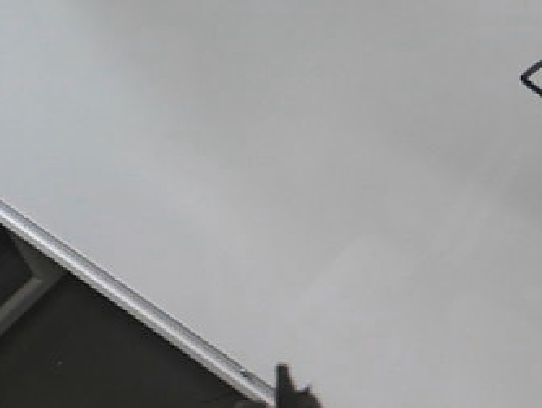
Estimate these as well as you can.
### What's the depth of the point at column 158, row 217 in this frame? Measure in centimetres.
50.1

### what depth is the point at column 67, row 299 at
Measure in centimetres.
136.1

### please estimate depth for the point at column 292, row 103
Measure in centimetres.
42.1

